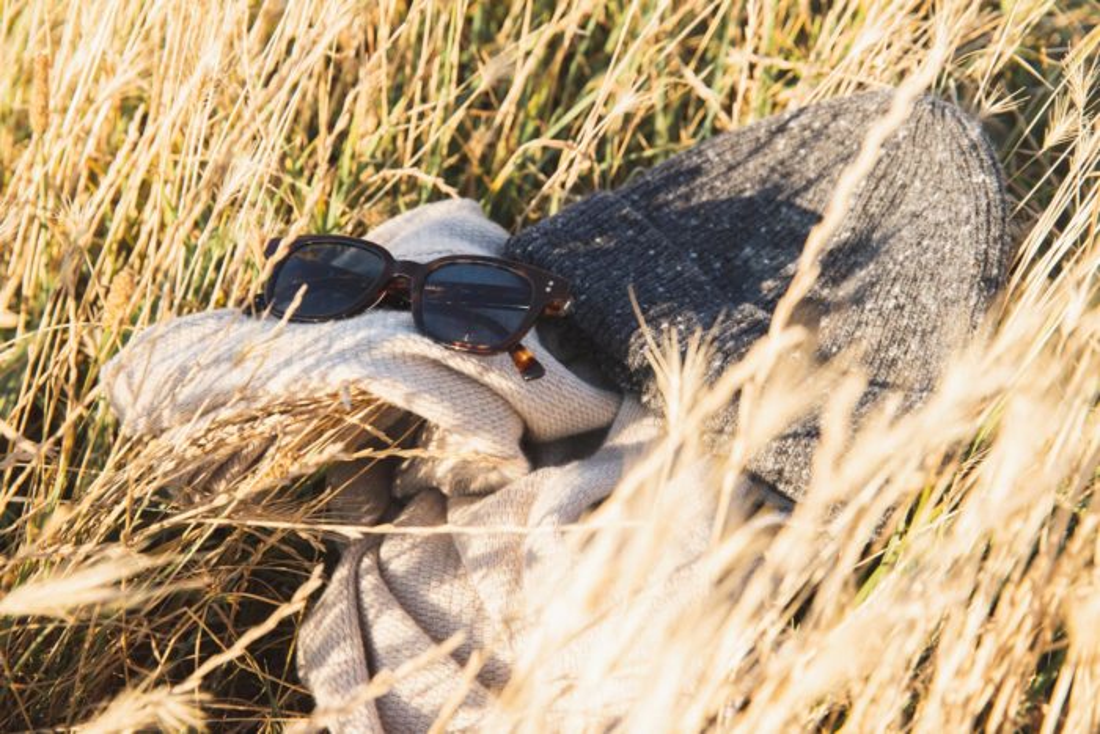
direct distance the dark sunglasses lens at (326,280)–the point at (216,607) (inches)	6.1
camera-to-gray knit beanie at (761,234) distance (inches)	31.8
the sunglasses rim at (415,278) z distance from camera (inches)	28.5
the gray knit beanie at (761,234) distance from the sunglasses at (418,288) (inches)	7.4
